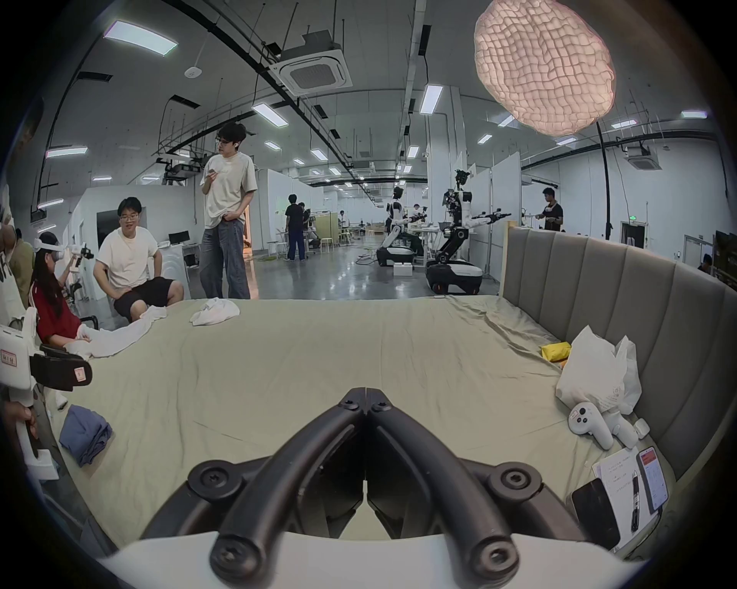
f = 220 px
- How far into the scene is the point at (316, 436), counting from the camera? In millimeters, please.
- ~64 mm
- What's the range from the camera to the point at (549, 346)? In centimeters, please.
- ~48.3 cm
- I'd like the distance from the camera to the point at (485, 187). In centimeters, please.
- ~288.8 cm
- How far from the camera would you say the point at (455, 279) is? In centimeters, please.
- ~238.8 cm
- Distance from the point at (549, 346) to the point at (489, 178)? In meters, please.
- ~3.251 m
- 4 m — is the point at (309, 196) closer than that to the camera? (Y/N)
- N
